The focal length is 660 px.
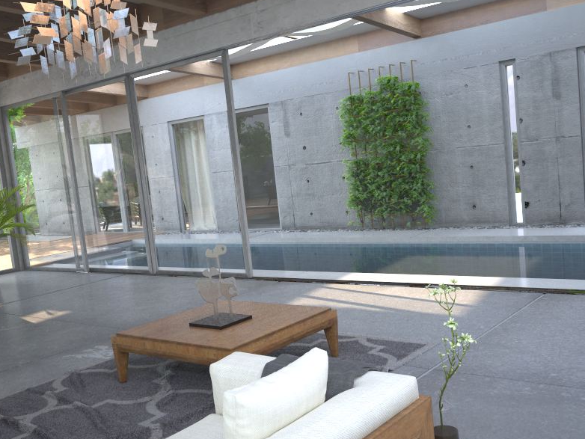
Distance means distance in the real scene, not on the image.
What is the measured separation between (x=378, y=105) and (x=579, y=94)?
10.0 ft

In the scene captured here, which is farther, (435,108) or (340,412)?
(435,108)

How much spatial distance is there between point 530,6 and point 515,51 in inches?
25.5

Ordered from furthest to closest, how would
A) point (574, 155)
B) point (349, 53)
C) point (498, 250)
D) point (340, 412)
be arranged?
1. point (349, 53)
2. point (574, 155)
3. point (498, 250)
4. point (340, 412)

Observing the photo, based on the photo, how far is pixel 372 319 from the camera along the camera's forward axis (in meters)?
5.45

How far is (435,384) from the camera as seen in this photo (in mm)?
3834

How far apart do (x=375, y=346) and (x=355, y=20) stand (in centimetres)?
676

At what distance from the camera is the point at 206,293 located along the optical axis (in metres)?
4.31

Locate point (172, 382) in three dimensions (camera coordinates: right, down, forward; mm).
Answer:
(-787, 1069, 4308)

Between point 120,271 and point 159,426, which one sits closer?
point 159,426

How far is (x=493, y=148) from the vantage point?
10223 millimetres

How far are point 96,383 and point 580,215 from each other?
756 centimetres

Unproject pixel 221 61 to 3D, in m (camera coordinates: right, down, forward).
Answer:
(-0.84, -1.86, 7.86)

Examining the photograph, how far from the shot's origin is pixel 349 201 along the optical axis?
11.7 metres

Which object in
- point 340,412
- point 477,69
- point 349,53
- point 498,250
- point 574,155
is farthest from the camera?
point 349,53

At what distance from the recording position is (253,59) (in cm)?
1302

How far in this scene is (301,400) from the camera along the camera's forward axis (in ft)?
7.31

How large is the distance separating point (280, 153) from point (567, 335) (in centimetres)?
881

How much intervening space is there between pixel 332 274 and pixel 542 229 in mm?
3648

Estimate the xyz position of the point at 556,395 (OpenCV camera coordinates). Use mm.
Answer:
(1381, 926, 3487)

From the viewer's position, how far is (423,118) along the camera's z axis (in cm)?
1059

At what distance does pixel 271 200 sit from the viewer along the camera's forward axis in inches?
520

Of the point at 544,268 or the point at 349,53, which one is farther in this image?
the point at 349,53
